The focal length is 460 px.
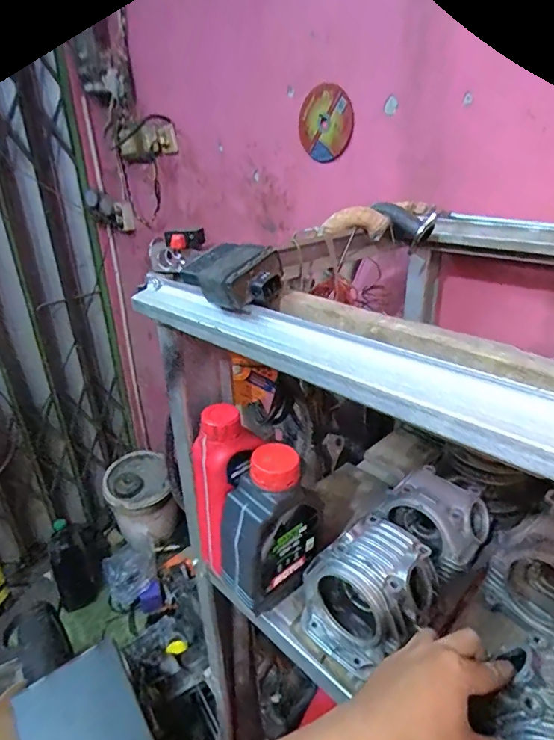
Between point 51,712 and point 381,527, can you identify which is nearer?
point 381,527

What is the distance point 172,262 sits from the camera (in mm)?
459

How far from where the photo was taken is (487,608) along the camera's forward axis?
0.532 metres

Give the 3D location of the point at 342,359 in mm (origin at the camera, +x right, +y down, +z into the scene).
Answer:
(44, -7, 310)

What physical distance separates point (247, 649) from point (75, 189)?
1.453 m

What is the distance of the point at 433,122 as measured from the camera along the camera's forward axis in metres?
0.807

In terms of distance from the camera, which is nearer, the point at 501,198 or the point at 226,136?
the point at 501,198

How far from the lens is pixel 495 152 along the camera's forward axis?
75.2cm

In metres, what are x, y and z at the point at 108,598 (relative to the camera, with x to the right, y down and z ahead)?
(-0.632, 0.856, 1.709)

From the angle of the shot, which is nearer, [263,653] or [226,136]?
[263,653]

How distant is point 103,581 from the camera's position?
1746 millimetres

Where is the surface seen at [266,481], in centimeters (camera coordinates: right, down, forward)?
(-1.1, 11.5, 47.2)

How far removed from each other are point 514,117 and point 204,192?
757 millimetres

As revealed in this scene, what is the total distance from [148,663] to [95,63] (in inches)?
64.69

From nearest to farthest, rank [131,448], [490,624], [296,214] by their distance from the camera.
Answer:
[490,624] < [296,214] < [131,448]

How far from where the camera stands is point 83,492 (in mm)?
2119

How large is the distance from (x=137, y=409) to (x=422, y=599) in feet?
5.708

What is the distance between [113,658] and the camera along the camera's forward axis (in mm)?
1051

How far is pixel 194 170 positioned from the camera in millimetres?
1247

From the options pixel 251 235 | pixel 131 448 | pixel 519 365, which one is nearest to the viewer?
pixel 519 365

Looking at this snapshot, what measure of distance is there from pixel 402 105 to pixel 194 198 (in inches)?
24.65

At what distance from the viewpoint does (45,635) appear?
1377 millimetres

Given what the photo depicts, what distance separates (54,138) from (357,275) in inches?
41.39
